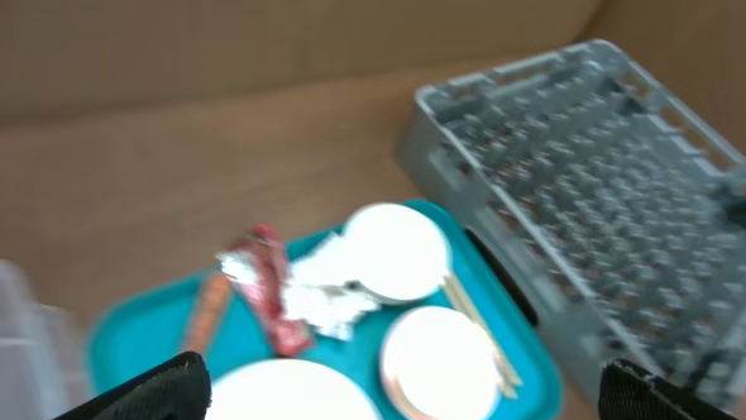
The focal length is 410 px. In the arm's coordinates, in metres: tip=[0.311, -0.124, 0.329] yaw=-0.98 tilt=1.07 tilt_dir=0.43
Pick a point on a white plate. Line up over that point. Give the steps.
White plate: pixel (291, 409)
Where the gripper would land: below the picture
Offset right in the picture: about -0.012 m
Offset up in the picture: about 0.047 m
Picture right, in the arm's axes = (cos(yaw), sin(yaw)) = (cos(-0.98), sin(-0.98)) = (0.557, -0.830)
Picture up, in the arm's axes = (-sin(yaw), cos(yaw)) = (0.830, 0.557)
Move = offset right * picture right + offset up * picture up = -0.012 * (0.557, -0.830) + 0.047 * (0.830, 0.557) = (0.032, 0.036) m
New position = tip + move = (0.311, -0.124) + (0.032, 0.036) = (0.343, -0.088) m
Distance to move = sqrt(0.032^2 + 0.036^2) = 0.048 m
Lined up already (within 0.02 m)? 0.048 >= 0.02, so no
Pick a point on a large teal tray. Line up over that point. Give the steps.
Large teal tray: pixel (135, 340)
Where the gripper would land: below the picture
Offset right in the picture: about -0.160 m
Offset up in the picture: about 0.097 m
Picture right, in the arm's axes = (cos(yaw), sin(yaw)) = (cos(-0.98), sin(-0.98)) = (0.557, -0.830)
Picture up, in the arm's axes = (-sin(yaw), cos(yaw)) = (0.830, 0.557)
Move = offset right * picture right + offset up * picture up = -0.160 * (0.557, -0.830) + 0.097 * (0.830, 0.557) = (-0.009, 0.187) m
New position = tip + move = (0.311, -0.124) + (-0.009, 0.187) = (0.302, 0.063) m
Distance to move = sqrt((-0.009)^2 + 0.187^2) = 0.187 m
Lined up already (within 0.02 m)? 0.187 >= 0.02, so no
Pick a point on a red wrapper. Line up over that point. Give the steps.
Red wrapper: pixel (254, 261)
Where the gripper would land: below the picture
Offset right in the picture: about -0.072 m
Offset up in the picture: about 0.183 m
Picture right, in the arm's axes = (cos(yaw), sin(yaw)) = (cos(-0.98), sin(-0.98)) = (0.557, -0.830)
Picture up, in the arm's axes = (-sin(yaw), cos(yaw)) = (0.830, 0.557)
Move = offset right * picture right + offset up * picture up = -0.072 * (0.557, -0.830) + 0.183 * (0.830, 0.557) = (0.112, 0.162) m
New position = tip + move = (0.311, -0.124) + (0.112, 0.162) = (0.423, 0.038) m
Distance to move = sqrt(0.112^2 + 0.162^2) = 0.197 m
Lined up already (within 0.02 m)? 0.197 >= 0.02, so no
